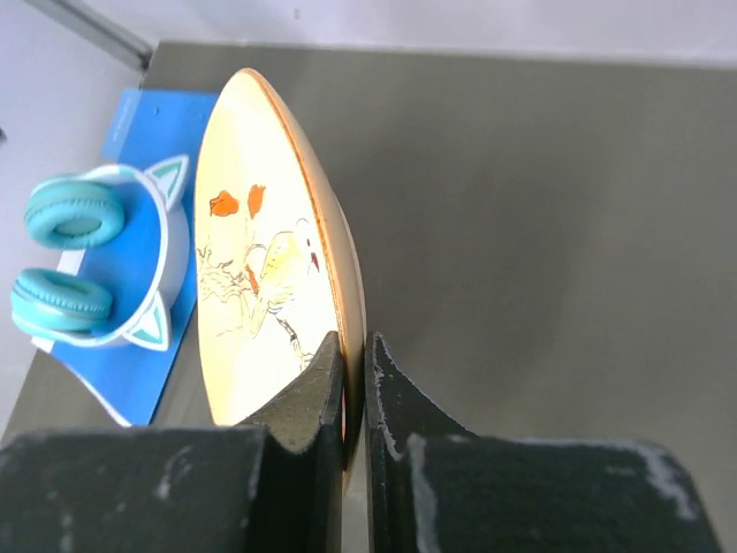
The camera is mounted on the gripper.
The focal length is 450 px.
the surface at (278, 335) distance from viewpoint (m)	0.198
the surface at (297, 296) distance from viewpoint (m)	0.185
the surface at (131, 402) distance from viewpoint (m)	0.412
the surface at (678, 115) distance from viewpoint (m)	0.231
the surface at (355, 241) distance from viewpoint (m)	0.322
the surface at (317, 40) distance from viewpoint (m)	0.379
depth reading for the surface at (392, 287) (m)	0.299
3D distance between the surface at (355, 241) and the surface at (392, 287) (m)	0.047
